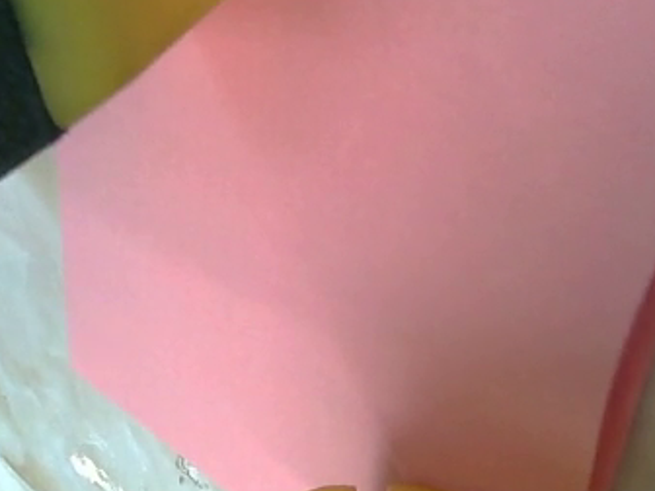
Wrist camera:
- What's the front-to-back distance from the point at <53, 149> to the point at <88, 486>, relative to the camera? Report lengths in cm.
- The extra depth of the point at <88, 486> over the point at <53, 149> is 2.6 cm.
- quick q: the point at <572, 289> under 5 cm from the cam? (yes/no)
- No.
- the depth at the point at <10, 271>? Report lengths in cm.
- In camera coordinates, the point at <10, 271> has a depth of 14.7 cm.
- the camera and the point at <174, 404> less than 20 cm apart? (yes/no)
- Yes.
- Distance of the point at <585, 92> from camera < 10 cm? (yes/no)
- Yes.
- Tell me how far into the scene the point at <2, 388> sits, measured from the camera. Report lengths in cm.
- Relative to the camera, the point at <2, 388> sits at a depth of 16.5 cm.
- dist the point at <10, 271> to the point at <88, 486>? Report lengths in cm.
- The straight-line distance between the point at <10, 271> and the point at <88, 486> is 4.3 cm.
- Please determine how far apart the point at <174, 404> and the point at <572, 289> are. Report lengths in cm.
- The distance from the point at <174, 404> to the point at <572, 289> is 7.2 cm.
